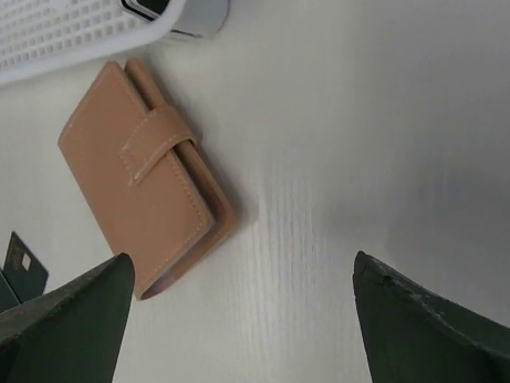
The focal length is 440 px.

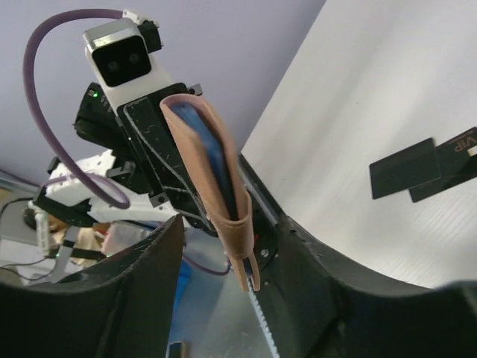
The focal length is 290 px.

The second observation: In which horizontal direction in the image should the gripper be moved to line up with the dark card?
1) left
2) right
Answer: 2
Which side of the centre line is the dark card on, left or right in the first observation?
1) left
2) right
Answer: 1
